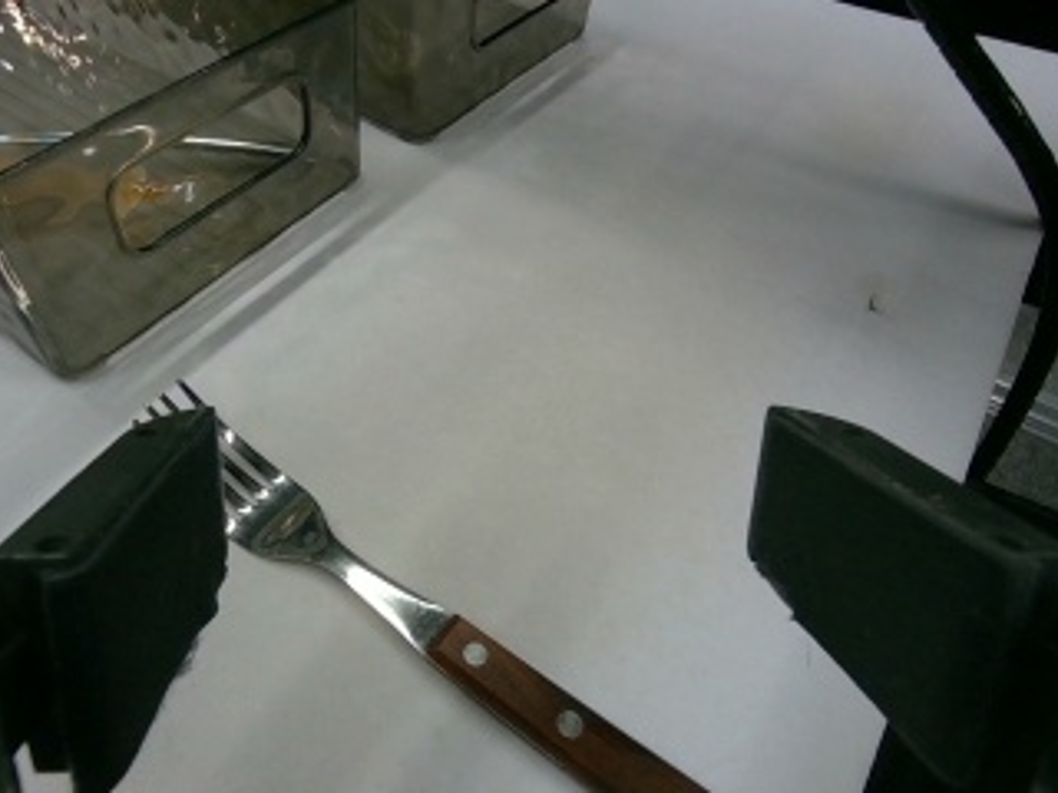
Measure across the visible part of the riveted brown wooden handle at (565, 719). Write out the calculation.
True span ≈ 1.3 cm
Edge pixels: (544, 750), (578, 702)
Apparent span = √((578 - 544)² + (750 - 702)²) = 59 px
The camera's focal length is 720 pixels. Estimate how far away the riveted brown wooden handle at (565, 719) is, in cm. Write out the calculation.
Distance = focal length × true span / apparent span = 720 × 1.3 / 59 = 15.9 cm
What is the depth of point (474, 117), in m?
0.34
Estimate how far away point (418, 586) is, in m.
0.20
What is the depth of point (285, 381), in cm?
23.8
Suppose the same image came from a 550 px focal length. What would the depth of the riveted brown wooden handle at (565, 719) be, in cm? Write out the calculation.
Distance = focal length × true span / apparent span = 550 × 1.3 / 59 = 12.1 cm
